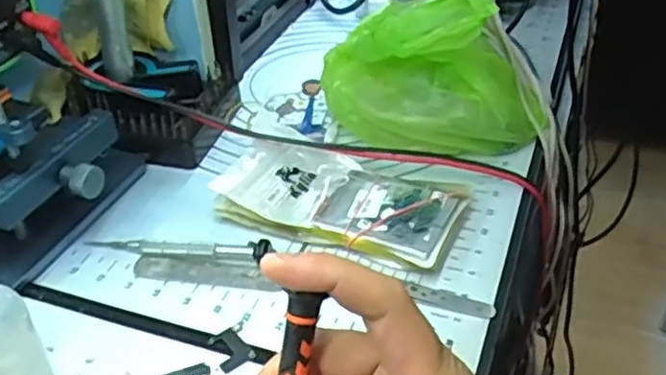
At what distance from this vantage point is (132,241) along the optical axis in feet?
1.48

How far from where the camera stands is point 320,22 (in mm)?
715

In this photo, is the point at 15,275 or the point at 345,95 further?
the point at 345,95

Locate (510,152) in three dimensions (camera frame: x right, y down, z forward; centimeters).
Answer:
(13.0, -2.5, 51.5)

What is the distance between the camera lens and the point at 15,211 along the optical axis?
399 mm

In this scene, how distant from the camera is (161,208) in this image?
482 mm

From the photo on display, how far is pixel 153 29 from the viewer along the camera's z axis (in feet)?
1.86

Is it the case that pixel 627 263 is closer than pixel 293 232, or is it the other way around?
pixel 293 232

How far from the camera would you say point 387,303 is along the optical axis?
0.25 metres

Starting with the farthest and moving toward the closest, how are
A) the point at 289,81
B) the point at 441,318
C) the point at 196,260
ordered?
1. the point at 289,81
2. the point at 196,260
3. the point at 441,318

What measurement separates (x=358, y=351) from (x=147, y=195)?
0.27m

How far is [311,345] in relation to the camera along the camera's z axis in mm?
262

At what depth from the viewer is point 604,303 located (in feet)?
4.52

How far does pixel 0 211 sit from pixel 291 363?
8.71 inches

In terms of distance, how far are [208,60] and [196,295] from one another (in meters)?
0.24

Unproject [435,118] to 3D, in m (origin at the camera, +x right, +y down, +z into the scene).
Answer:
(0.070, -0.047, 0.481)

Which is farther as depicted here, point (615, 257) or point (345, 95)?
point (615, 257)

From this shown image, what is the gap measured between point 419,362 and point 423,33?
0.28 metres

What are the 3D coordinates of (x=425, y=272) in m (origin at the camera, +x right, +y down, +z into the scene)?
(0.055, 0.051, 0.417)

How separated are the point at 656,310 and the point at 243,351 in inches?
47.35

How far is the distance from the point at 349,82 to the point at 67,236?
8.78 inches

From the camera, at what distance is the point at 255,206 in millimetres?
451

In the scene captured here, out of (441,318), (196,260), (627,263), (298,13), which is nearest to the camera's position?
(441,318)
